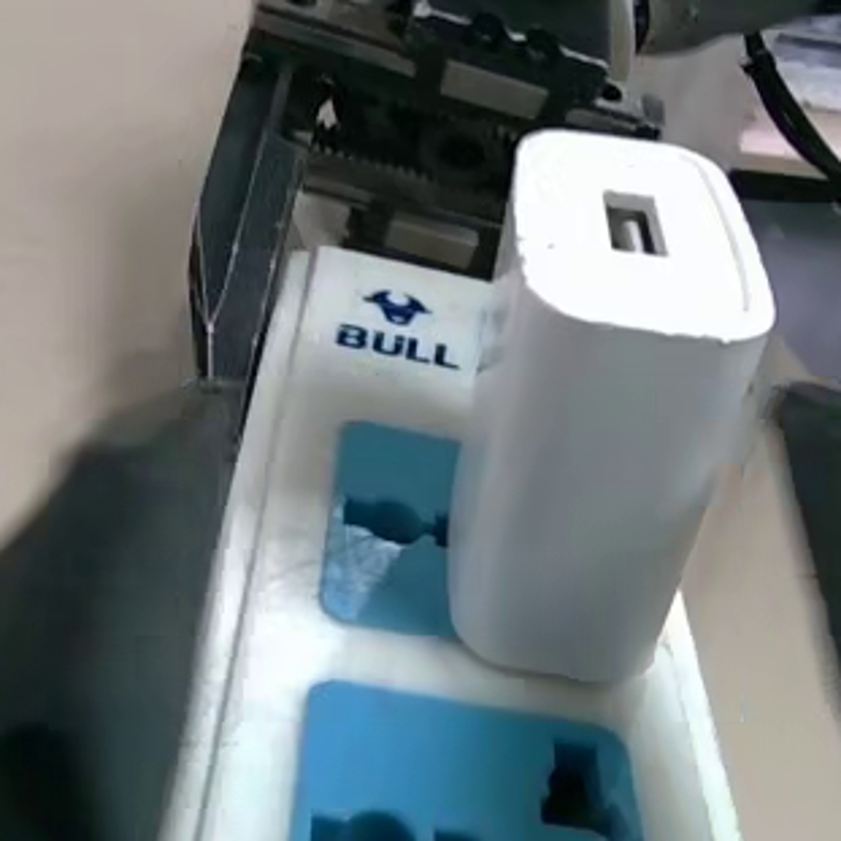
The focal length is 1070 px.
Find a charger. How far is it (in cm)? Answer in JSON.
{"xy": [609, 398], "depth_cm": 9.6}
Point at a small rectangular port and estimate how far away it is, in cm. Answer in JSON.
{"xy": [631, 225], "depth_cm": 10.9}
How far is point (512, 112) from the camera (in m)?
0.190
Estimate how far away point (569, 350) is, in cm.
9.5
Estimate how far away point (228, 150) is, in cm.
18.2
